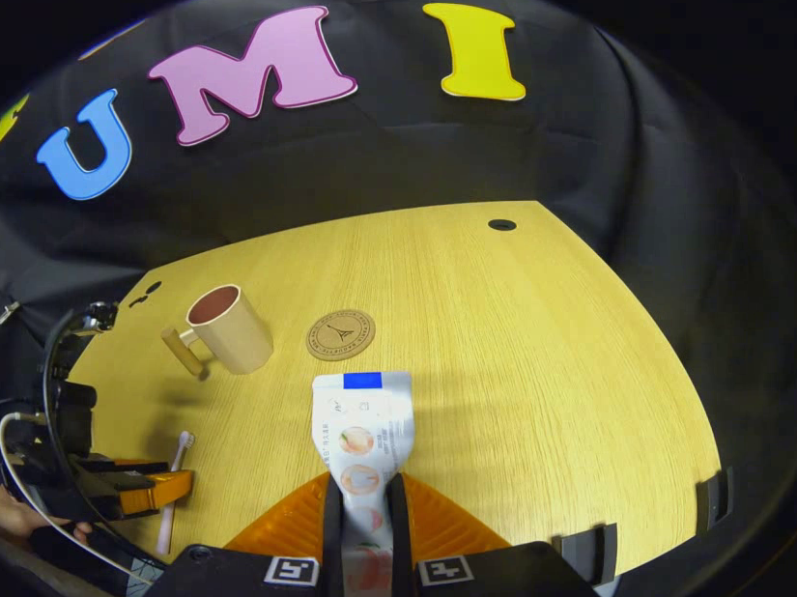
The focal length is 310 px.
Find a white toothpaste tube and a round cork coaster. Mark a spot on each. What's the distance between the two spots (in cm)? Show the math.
White toothpaste tube: at (361, 432), depth ≈ 12.9 cm
Round cork coaster: at (340, 335), depth ≈ 39.3 cm
Gap in the image plane ≈ 6.2 cm
Depth gap = 39.3 - 12.9 = 26.4 cm
Straight-line distance = sqrt(gap in the image plane^2 + depth gap^2) = sqrt(6.2^2 + 26.4^2) = 27.1 cm
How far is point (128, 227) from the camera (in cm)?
58.7
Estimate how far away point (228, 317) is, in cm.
32.5
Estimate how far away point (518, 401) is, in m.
0.268
